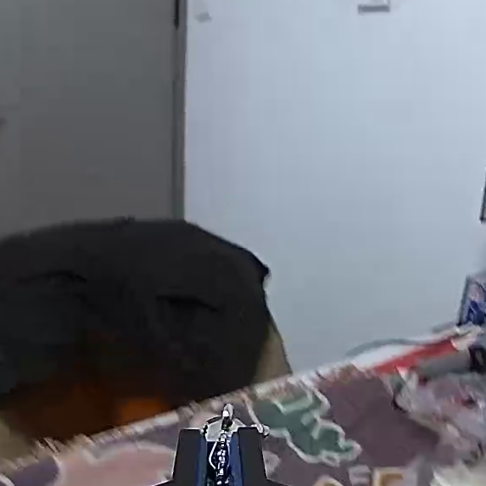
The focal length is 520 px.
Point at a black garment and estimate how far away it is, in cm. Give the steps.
Location: (141, 305)
Opposite edges: (96, 222), (100, 380)
Span in pixels = sqrt((100 - 96)^2 + (380 - 222)^2) = 158 px
True span ≈ 23.0 cm
Depth = focal length * true span / span in pixels = 520 * 23.0 / 158 = 75.7 cm
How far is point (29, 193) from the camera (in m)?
1.561
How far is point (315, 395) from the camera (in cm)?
62.3
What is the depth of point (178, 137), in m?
1.778
